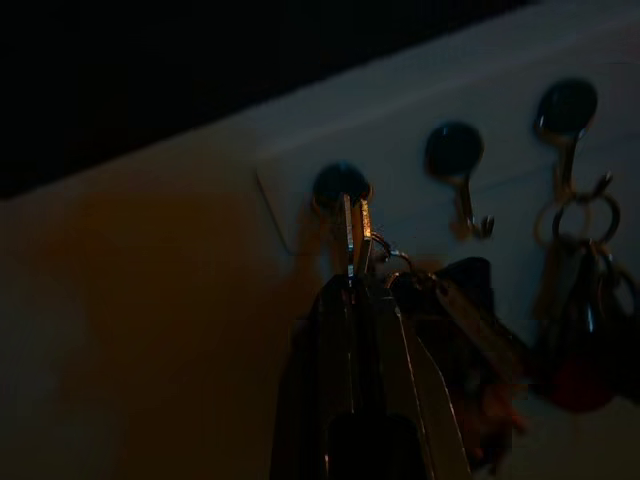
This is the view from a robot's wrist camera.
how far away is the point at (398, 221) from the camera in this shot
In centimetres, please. Around 14.1 cm.
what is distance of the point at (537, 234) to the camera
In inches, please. Around 5.8 in.
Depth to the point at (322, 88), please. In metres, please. Looks like 0.130 m.
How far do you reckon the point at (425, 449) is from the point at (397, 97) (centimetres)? The distance is about 10.5 cm.
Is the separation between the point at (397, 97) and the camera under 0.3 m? yes
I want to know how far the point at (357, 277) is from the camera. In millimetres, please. The depth is 104 mm.
